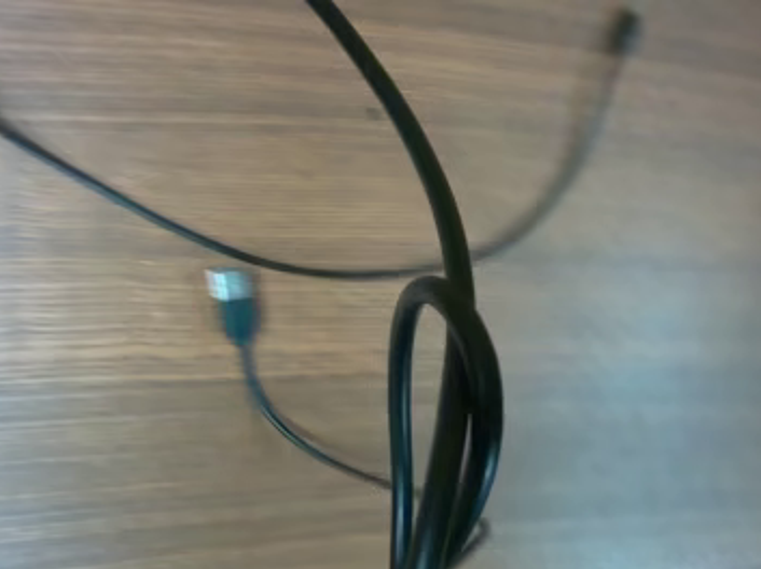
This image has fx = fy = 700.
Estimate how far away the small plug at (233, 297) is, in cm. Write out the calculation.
True size ≈ 3.4 cm
Edges: (227, 268), (243, 346)
Size in pixels = √((243 − 227)² + (346 − 268)²) = 80 px
Distance from the camera = focal length × true size / size in pixels = 700 × 3.4 / 80 = 29.8 cm
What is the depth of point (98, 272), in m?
0.282
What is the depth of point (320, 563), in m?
0.332
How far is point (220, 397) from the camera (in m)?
0.306
